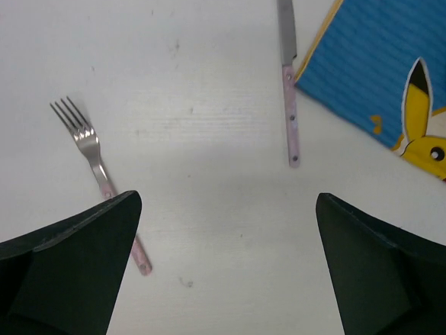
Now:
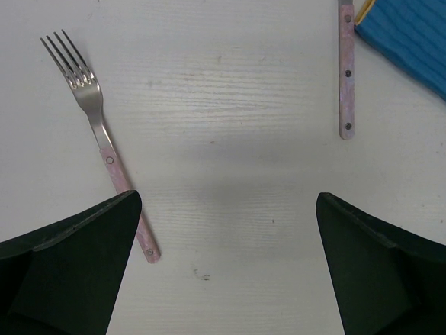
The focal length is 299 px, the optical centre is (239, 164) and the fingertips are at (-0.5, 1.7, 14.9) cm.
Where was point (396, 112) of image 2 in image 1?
[332, 146]
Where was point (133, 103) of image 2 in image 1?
[124, 148]
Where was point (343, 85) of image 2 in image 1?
[289, 127]
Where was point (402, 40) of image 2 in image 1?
[331, 92]
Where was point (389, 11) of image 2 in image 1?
[320, 70]
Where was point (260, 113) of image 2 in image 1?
[226, 151]
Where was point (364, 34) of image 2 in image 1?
[301, 89]
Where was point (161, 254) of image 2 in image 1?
[152, 268]
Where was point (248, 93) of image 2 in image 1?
[215, 136]
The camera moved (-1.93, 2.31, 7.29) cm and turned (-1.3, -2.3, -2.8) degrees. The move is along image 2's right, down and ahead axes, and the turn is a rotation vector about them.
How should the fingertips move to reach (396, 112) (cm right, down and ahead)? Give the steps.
In image 1: (332, 146)
Lens distortion: small
With the camera's turn undone = (332, 146) rotated by (1.3, 2.3, 2.8) degrees = (346, 144)
Shift in x = 346 - 396 = -50 px
Pixels from centre = 346 - 239 = 107 px
Depth = (focal length × move right - pixels from centre × move ahead) / shift = (299 × (-1.93) - 107 × 7.29) / (-50) = (-577.07 - 780.03) / (-50) = -1357.1 / (-50) = 27.1 cm
Right of the camera ≈ 14.4 cm
Down from the camera ≈ -4.8 cm
From the fingertips = (right, down, depth) - fingertips = (14.4, -4.8, 27.1) - (-0.5, 1.7, 14.9) = (14.9, -6.5, 12.2) cm
If I closed now, would that point be between the fingertips? no
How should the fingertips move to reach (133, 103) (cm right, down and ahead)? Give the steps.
In image 1: (124, 148)
Lens distortion: small
With the camera's turn undone = (124, 148) rotated by (1.3, 2.3, 2.8) degrees = (138, 136)
Shift in y = 136 - 103 = 33 px
Pixels from centre = 136 - 164 = -28 px
Depth = (focal length × move down - pixels from centre × move ahead) / shift = (299 × 2.31 - (-28) × 7.29) / 33 = (690.69 - (-204.12)) / 33 = 894.81 / 33 = 27.1 cm
Right of the camera = (x - centre x) × depth / focal length = (133 - 239) × 27.1 / 299 = -9.6 cm
Down from the camera = (y - centre y) × depth / focal length = (103 - 164) × 27.1 / 299 = -5.5 cm
From the fingertips = (right, down, depth) - fingertips = (-9.6, -5.5, 27.1) - (-0.5, 1.7, 14.9) = (-9.1, -7.2, 12.2) cm
If I closed now, would that point be between the fingertips? no
